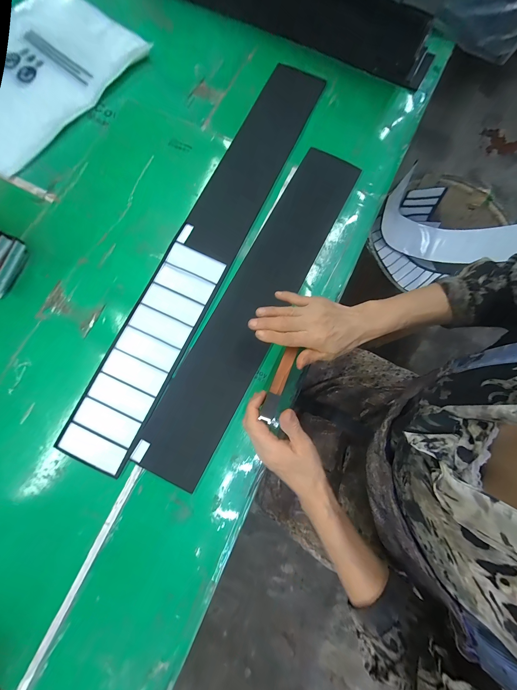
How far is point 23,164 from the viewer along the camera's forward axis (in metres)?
0.424

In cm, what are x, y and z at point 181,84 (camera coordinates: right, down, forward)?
(-14.3, -48.2, 46.3)

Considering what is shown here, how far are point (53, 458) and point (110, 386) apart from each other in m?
0.116

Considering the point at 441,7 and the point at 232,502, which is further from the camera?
the point at 441,7

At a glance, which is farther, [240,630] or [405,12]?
[240,630]

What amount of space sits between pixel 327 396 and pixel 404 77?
60.2cm

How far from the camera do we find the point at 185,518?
12.77 inches

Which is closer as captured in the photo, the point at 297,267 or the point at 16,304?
the point at 16,304

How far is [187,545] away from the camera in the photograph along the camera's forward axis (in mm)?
319

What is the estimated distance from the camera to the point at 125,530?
318 millimetres

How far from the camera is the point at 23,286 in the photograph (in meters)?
0.381

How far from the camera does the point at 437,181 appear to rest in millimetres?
668

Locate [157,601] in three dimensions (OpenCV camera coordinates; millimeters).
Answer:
(-124, 314, 306)

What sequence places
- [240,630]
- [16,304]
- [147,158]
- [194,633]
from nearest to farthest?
[194,633]
[16,304]
[147,158]
[240,630]

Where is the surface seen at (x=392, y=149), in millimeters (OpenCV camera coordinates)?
(237, -345, 442)

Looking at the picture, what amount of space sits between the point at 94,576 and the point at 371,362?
51.6 centimetres

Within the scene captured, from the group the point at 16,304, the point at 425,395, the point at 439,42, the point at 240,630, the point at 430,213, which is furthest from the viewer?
the point at 240,630

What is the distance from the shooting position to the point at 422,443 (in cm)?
18.8

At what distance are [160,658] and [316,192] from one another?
0.690 m

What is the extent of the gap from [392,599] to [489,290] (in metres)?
0.341

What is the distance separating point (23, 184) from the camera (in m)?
0.417

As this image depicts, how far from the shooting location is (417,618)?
231 mm

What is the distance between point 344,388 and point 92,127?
0.636m
